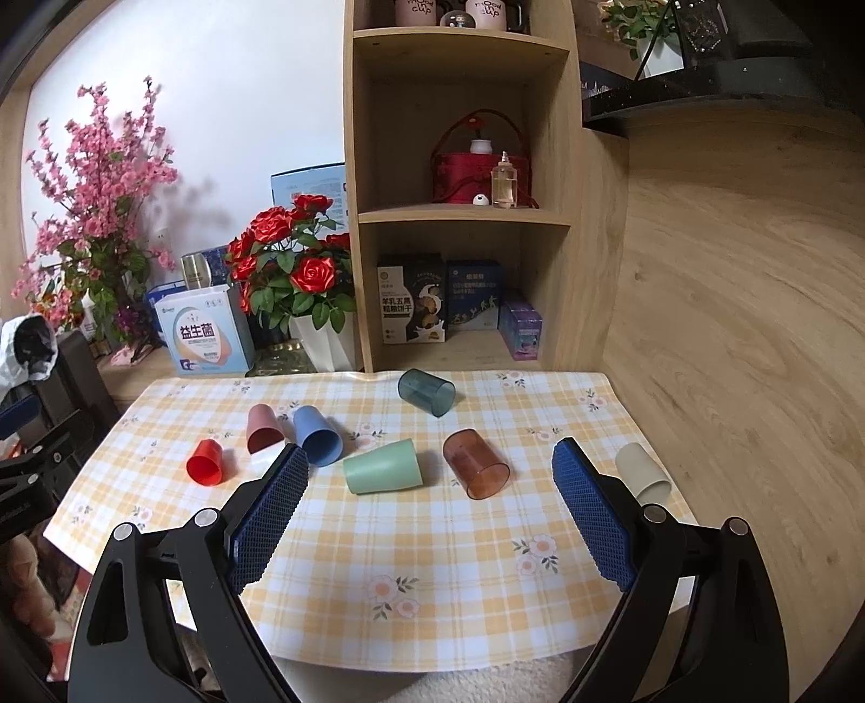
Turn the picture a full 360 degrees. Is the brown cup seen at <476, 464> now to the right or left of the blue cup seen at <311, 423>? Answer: right
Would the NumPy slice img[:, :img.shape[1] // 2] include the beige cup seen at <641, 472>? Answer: no
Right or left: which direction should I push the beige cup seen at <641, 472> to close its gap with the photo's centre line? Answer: left
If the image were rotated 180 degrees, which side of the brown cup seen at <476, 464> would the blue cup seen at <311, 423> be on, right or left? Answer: right
